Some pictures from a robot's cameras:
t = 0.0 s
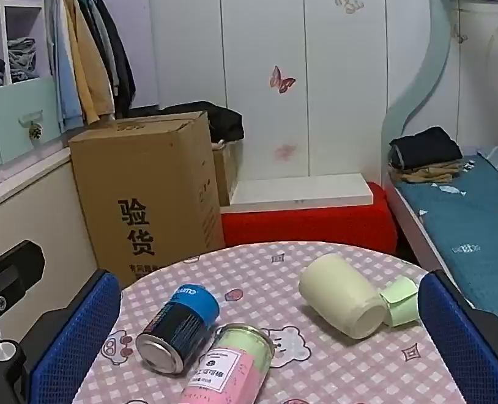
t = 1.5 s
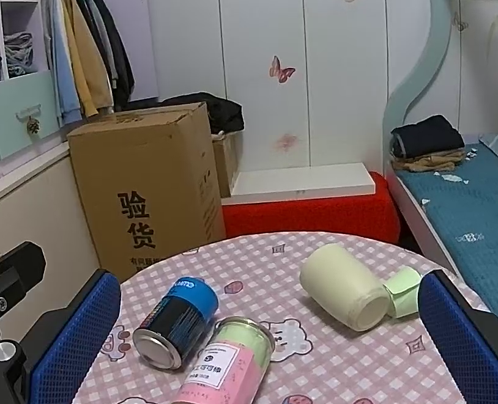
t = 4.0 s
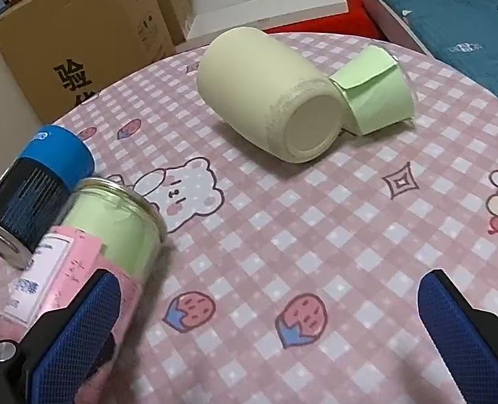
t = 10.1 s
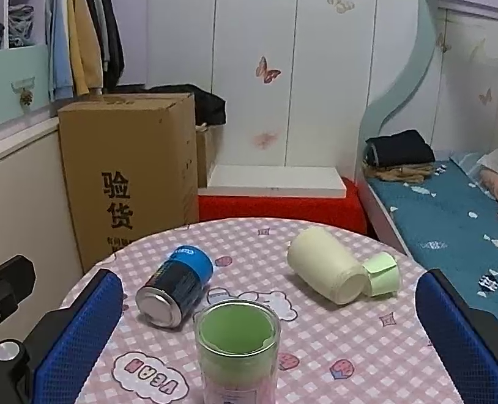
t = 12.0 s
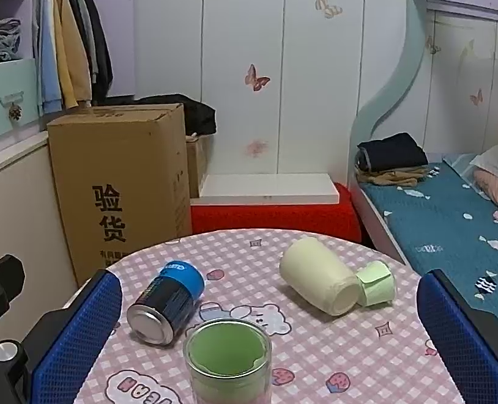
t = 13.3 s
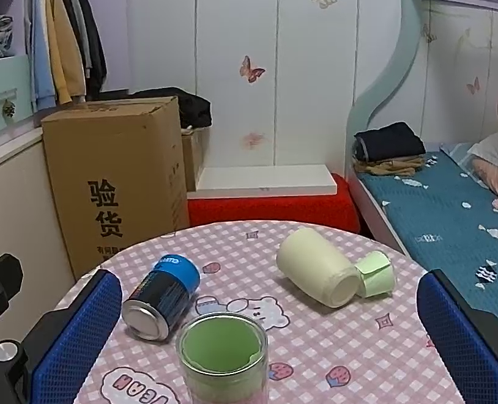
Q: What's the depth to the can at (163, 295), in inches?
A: 17.2
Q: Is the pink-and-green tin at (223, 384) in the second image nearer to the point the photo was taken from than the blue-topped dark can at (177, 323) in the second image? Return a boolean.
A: true
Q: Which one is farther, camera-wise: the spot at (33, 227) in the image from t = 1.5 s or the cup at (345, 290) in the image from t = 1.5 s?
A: spot at (33, 227) in the image from t = 1.5 s
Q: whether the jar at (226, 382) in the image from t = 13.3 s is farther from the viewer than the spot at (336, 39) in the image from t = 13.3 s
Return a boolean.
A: false
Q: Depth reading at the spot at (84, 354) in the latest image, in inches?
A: 3.7
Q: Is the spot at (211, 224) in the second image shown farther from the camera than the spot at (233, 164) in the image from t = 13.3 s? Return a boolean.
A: false
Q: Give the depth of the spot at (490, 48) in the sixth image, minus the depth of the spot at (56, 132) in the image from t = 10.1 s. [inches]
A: 16.8
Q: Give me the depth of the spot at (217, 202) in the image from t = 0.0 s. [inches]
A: 60.8
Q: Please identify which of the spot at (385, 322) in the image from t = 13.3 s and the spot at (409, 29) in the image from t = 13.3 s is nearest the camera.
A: spot at (385, 322) in the image from t = 13.3 s
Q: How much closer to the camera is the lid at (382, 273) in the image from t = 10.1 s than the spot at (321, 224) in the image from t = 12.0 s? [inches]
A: 45.8
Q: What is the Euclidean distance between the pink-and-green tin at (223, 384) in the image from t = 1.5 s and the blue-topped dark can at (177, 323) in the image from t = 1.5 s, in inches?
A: 4.5
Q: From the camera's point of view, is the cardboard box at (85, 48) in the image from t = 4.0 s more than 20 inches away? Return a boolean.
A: true
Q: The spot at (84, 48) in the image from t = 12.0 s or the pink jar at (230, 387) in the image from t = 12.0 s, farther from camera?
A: spot at (84, 48) in the image from t = 12.0 s
